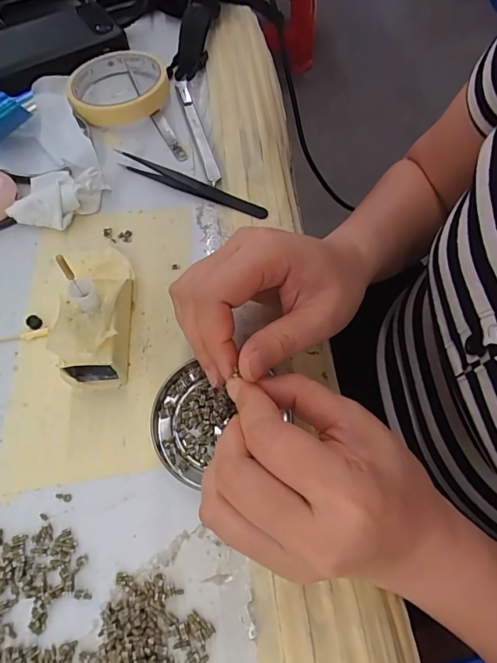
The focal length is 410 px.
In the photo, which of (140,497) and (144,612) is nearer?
(144,612)

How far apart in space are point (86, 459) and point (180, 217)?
7.28 inches

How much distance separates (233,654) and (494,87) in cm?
35.3

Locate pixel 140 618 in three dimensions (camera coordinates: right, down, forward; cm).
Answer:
(-5.2, 13.6, 19.3)

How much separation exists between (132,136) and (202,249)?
13.9cm

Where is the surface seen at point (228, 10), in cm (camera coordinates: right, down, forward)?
(-2.1, -33.7, 42.6)

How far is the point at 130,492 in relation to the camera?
0.23 m

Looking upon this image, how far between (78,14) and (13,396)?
0.37 m

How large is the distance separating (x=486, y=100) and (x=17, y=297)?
338 millimetres

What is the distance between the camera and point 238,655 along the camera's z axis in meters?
0.19

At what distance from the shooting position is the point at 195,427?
0.23m

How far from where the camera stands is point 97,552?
0.692 feet

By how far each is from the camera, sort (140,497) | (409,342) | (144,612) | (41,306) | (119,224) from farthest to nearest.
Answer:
(409,342) → (119,224) → (41,306) → (140,497) → (144,612)

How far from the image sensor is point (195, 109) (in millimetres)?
358

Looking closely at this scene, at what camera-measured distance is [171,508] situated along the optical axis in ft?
0.73

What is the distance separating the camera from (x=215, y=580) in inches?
8.10

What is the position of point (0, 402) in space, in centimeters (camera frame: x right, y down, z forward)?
(-15.1, 4.3, 24.6)

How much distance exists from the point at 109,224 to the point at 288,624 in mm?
277

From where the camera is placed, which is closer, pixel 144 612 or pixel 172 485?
pixel 144 612

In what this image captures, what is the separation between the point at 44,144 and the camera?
33.4 centimetres

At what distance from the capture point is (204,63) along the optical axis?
0.39m

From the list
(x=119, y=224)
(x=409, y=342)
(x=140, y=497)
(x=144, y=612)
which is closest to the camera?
(x=144, y=612)

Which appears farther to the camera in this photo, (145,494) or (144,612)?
(145,494)
